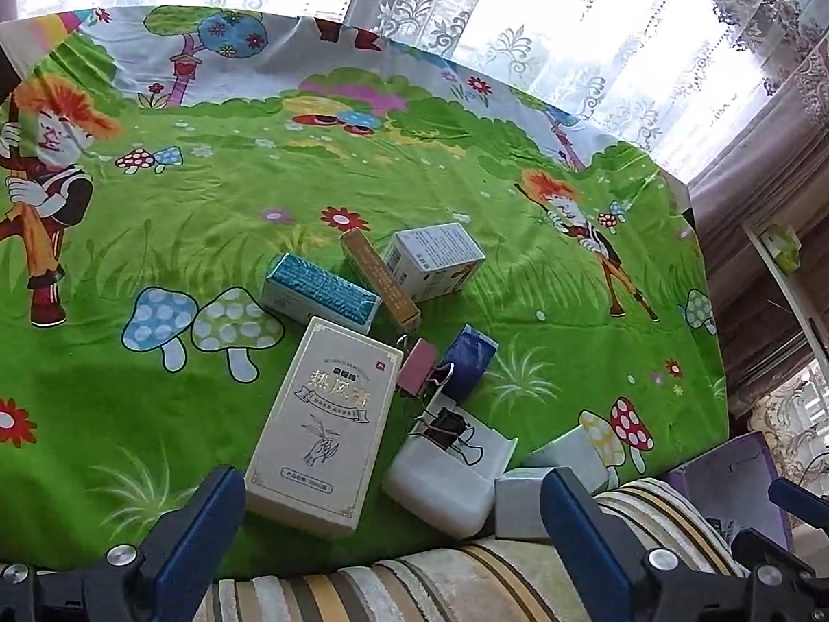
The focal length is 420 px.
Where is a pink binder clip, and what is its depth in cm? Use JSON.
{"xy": [417, 366], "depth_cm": 24.6}
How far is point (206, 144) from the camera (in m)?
0.34
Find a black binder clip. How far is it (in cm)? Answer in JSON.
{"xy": [448, 428], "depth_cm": 23.9}
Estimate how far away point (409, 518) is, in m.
0.23
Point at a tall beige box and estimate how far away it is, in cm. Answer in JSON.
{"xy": [323, 428], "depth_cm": 18.5}
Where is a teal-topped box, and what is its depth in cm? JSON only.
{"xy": [320, 291], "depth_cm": 25.4}
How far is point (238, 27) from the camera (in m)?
0.41
